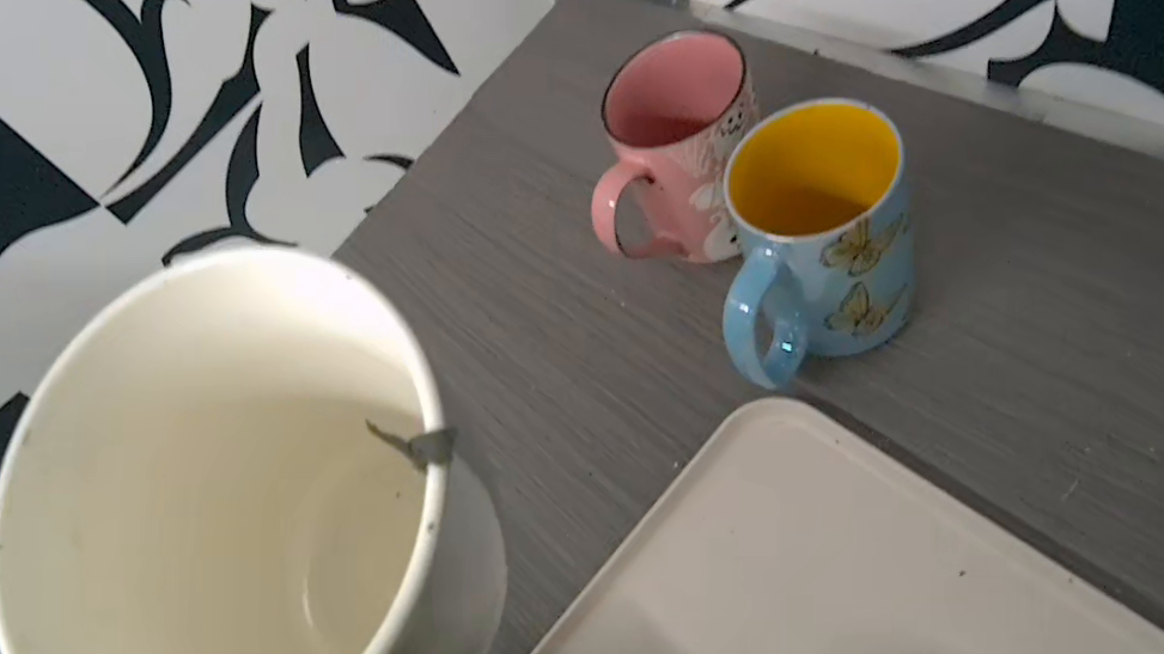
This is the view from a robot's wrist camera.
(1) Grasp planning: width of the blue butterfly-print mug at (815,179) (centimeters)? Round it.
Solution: 8
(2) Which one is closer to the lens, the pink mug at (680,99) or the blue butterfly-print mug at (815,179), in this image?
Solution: blue butterfly-print mug
